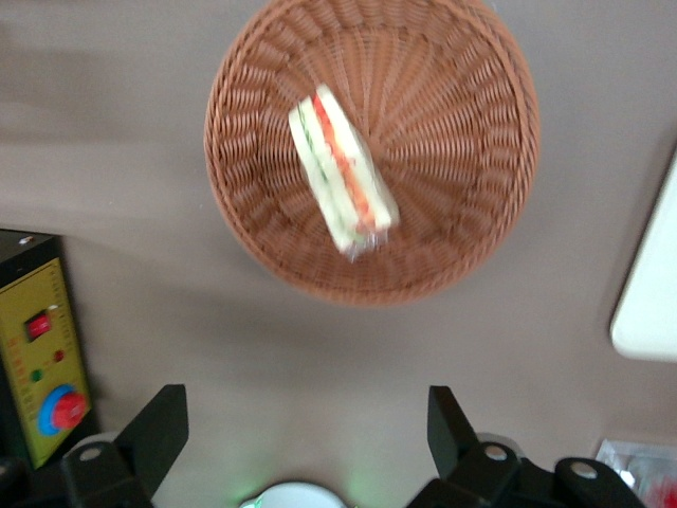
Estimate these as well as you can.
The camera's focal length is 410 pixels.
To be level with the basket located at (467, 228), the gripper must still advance 25.1 centimetres.
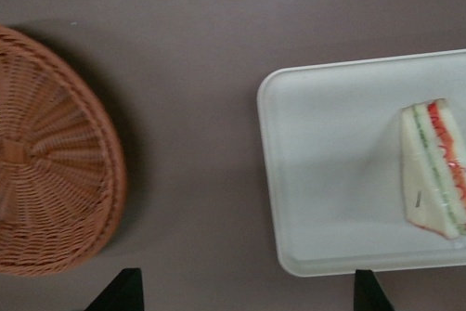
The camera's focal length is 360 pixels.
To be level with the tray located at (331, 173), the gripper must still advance 26.2 centimetres.
